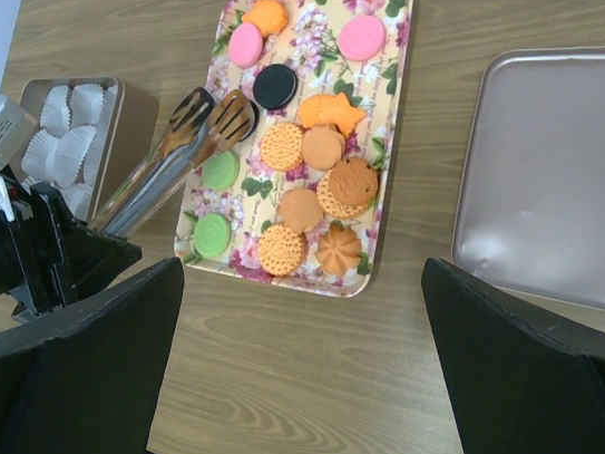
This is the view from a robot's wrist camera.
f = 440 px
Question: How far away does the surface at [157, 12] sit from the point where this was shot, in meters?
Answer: About 0.542 m.

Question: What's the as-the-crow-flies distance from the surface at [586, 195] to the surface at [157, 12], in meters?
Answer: About 0.514 m.

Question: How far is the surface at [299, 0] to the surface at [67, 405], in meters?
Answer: About 0.450 m.

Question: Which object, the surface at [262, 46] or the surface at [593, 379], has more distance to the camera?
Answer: The surface at [262, 46].

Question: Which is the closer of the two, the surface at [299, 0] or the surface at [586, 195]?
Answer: The surface at [586, 195].

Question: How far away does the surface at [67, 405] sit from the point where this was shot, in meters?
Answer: About 0.080 m.

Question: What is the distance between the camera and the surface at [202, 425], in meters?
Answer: About 0.420 m.

